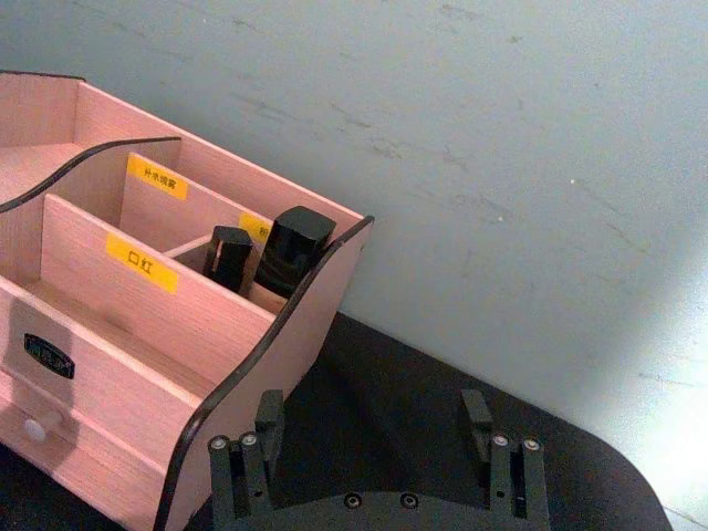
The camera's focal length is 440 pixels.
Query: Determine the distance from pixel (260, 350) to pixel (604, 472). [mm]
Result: 347 millimetres
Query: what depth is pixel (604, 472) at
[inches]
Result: 14.9 inches
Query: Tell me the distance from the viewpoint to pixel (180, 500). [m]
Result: 0.192 metres
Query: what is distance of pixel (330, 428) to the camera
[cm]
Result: 31.1 centimetres
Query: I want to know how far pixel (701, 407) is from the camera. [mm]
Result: 393 millimetres
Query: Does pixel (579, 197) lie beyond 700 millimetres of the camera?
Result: no
